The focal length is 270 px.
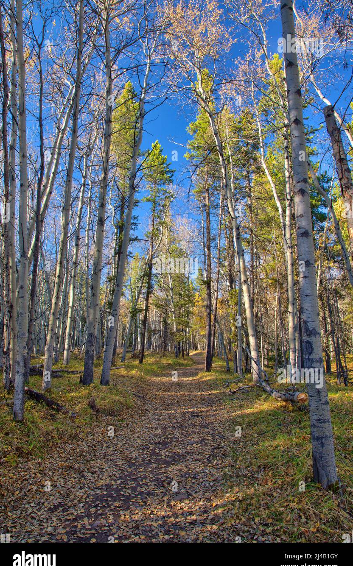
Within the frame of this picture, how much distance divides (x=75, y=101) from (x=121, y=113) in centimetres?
925

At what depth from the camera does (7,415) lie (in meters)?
4.79

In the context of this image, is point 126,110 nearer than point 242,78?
No

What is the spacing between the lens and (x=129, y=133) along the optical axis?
15.7m

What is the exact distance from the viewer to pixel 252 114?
450 inches

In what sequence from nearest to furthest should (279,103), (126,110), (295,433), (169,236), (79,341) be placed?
(295,433) → (279,103) → (126,110) → (169,236) → (79,341)

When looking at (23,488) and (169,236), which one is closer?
(23,488)

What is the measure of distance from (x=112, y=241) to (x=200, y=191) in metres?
6.33

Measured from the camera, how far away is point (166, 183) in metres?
20.1

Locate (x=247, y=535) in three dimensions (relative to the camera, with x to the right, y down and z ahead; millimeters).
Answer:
(729, 2606, 2787)

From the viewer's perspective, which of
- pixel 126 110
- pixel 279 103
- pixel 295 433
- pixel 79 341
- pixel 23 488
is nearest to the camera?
pixel 23 488

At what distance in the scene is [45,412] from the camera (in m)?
5.50

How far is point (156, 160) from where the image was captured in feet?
62.9

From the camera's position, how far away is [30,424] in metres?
4.75

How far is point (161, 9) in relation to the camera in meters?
8.53

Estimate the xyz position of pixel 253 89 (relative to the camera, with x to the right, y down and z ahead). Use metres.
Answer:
(2.59, -6.56, 9.33)

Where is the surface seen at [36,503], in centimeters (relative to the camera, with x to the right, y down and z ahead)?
(-172, 271, 330)

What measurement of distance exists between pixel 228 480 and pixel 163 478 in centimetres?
98

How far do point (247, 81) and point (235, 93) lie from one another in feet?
13.9

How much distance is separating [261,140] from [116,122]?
9.20 metres

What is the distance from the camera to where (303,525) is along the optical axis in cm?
277

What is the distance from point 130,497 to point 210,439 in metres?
2.48
